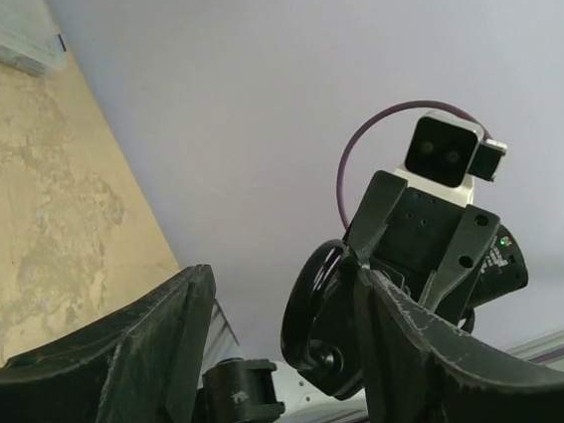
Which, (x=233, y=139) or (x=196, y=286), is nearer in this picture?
(x=196, y=286)

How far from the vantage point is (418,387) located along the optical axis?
71mm

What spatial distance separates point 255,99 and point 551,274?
575 mm

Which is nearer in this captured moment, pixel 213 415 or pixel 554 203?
pixel 213 415

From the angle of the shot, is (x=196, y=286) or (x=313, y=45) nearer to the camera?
(x=196, y=286)

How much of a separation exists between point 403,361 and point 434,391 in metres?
0.019

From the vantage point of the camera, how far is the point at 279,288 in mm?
771

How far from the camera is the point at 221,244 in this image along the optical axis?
773 millimetres

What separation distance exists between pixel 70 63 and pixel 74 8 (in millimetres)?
130

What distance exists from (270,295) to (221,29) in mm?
464

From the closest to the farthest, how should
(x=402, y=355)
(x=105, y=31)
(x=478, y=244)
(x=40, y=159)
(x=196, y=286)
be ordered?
(x=402, y=355) → (x=196, y=286) → (x=478, y=244) → (x=40, y=159) → (x=105, y=31)

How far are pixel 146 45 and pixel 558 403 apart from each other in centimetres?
79.8

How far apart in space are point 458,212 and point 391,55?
1.605 ft

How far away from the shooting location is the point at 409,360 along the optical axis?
0.078 metres

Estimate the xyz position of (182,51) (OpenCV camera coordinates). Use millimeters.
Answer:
(-167, -269, 724)

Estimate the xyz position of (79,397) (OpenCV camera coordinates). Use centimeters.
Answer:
(-2.9, 2.6, 6.2)

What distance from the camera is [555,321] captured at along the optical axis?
69.8cm

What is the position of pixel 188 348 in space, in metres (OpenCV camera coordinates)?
(-0.026, 0.038, 0.120)

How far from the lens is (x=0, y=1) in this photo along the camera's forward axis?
516 millimetres

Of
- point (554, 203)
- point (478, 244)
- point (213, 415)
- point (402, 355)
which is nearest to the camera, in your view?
point (402, 355)

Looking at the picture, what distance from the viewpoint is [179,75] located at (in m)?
0.731

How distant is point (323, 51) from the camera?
27.02 inches

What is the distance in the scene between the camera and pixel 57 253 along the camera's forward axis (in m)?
0.492
